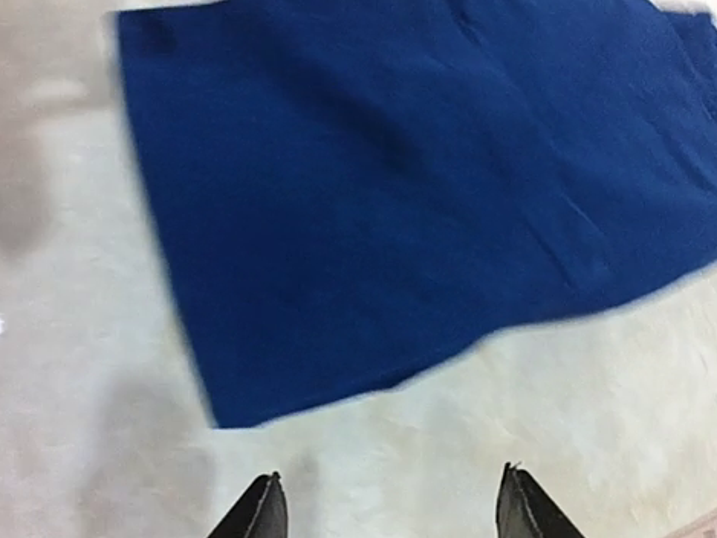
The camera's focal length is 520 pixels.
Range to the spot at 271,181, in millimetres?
232 mm
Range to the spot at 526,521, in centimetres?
7.4 cm
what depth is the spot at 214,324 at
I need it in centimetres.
21.5 cm
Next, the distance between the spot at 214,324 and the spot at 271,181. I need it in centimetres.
6.9 cm
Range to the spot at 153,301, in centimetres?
21.7 cm
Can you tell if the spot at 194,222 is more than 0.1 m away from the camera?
Yes
